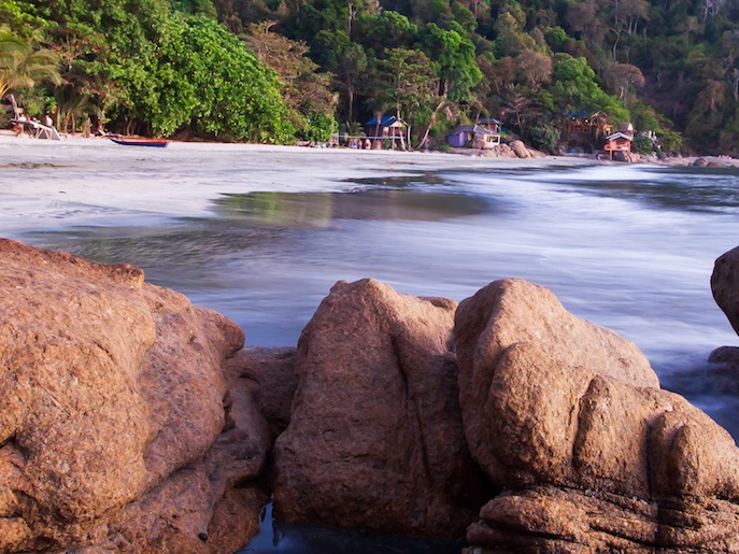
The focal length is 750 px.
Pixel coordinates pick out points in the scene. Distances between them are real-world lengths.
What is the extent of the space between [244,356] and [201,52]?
33106mm

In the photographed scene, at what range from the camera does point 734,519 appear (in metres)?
2.14

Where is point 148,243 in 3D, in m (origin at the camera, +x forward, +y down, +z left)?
(7.72, -0.34, 2.28)

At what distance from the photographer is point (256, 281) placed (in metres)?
6.23

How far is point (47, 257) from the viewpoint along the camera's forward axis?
2748 millimetres

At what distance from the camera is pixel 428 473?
8.46ft

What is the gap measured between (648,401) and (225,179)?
16292 millimetres

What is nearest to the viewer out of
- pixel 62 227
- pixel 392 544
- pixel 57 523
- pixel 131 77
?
pixel 57 523

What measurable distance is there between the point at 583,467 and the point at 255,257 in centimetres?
563

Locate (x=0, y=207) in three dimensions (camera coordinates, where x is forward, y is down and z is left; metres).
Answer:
(9.24, -0.86, 4.56)

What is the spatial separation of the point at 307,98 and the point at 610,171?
18.7 m

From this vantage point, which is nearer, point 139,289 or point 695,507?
point 695,507

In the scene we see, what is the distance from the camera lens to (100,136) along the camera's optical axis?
3063cm

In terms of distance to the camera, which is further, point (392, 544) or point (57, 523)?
point (392, 544)

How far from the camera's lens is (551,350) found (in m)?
2.73

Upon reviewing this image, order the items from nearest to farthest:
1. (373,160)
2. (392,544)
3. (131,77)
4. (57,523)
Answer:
(57,523)
(392,544)
(131,77)
(373,160)

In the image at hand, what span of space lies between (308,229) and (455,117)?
57.0 meters

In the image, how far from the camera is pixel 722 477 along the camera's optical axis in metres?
2.14

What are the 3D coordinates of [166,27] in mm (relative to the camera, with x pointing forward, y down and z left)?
(30671, -10247, 8347)

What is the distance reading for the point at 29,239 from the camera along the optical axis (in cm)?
726

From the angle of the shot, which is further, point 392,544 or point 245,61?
point 245,61

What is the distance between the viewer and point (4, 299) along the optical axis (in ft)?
7.00

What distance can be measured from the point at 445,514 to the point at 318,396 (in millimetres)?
603
